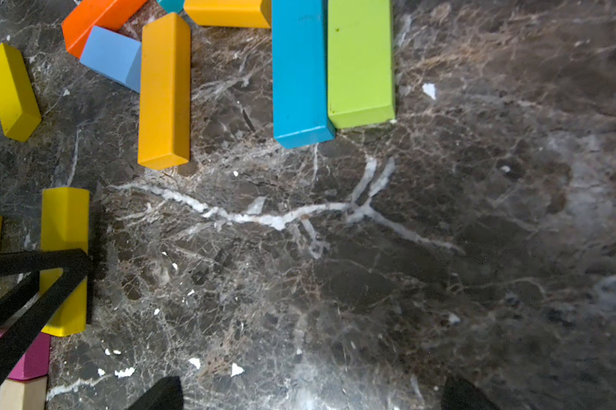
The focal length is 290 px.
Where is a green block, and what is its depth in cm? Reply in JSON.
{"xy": [361, 32], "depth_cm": 13.7}
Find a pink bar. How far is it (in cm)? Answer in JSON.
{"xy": [31, 368], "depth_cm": 20.5}
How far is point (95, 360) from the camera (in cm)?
19.8
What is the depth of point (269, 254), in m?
0.16
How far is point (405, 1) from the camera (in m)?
0.15
